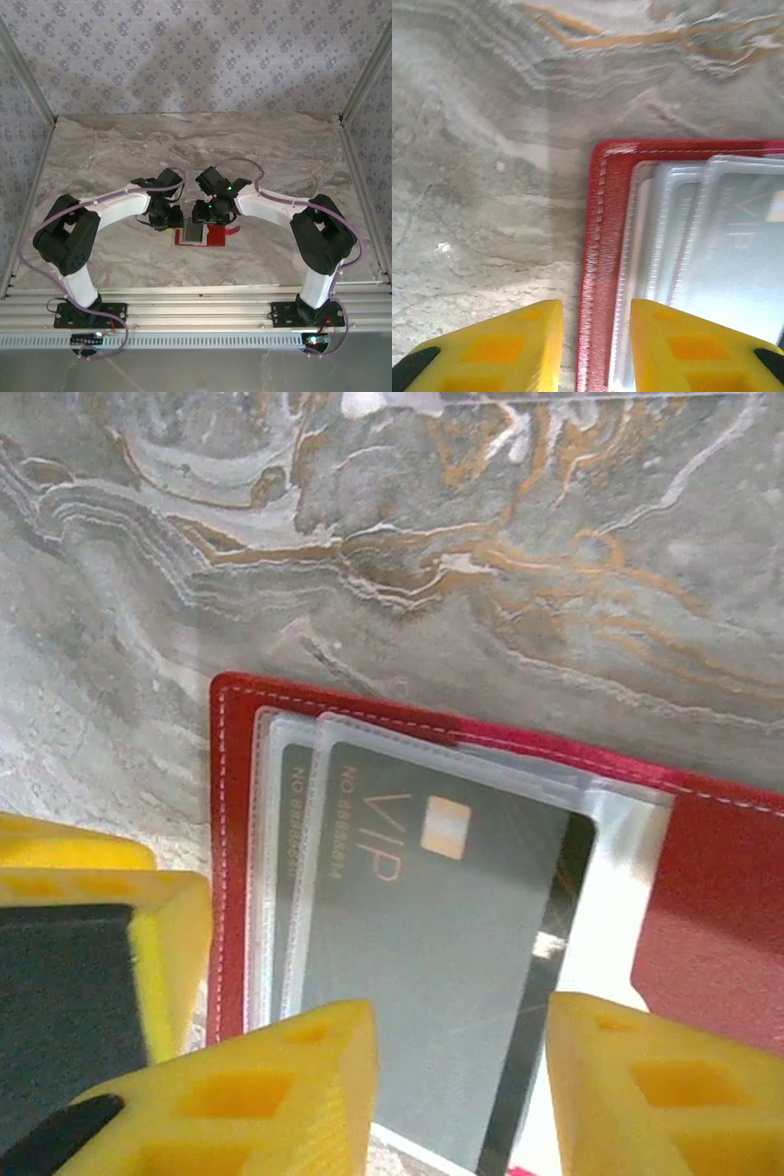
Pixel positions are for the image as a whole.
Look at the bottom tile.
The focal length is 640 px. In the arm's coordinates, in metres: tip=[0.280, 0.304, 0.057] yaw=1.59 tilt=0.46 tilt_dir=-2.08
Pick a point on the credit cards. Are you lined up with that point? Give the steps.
Credit cards: at (436, 948)
Going straight down, the gripper lands at: (531, 928)
Offset right in the picture ≈ -0.021 m
Offset up in the picture ≈ -0.009 m
Picture right, in the arm's axes = (cos(yaw), sin(yaw)) = (cos(1.59), sin(1.59)) = (-0.019, 1.000)
Picture up, in the arm's axes = (-sin(yaw), cos(yaw)) = (-1.000, -0.019)
Move = offset right * picture right + offset up * picture up = -0.021 * (-0.019, 1.000) + (-0.009) * (-1.000, -0.019) = (0.009, -0.021) m
Goal = tip + move = (0.280, 0.304) + (0.009, -0.021) = (0.289, 0.283) m
Length of the move = sqrt(0.009^2 + (-0.021)^2) = 0.023 m
Lined up (within 0.02 m)? 0.023 >= 0.02, so no
